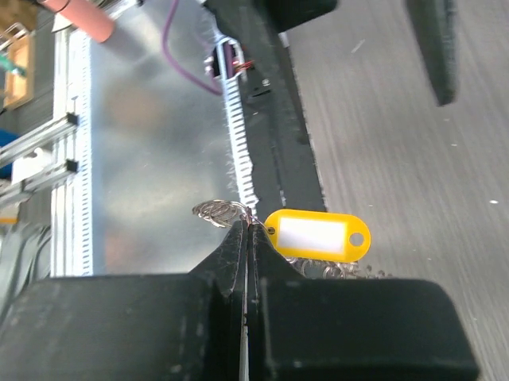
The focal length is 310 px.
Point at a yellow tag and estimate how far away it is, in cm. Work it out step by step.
Location: (322, 236)
Edge pixels: (315, 258), (319, 212)
Size in pixels = √((319 - 315)² + (258 - 212)²) = 46 px
Real size ≈ 2.1 cm
Distance = focal length · real size / size in pixels = 310 · 2.1 / 46 = 14.2 cm
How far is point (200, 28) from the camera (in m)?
0.595
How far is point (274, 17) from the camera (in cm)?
18.2
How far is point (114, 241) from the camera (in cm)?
58.6
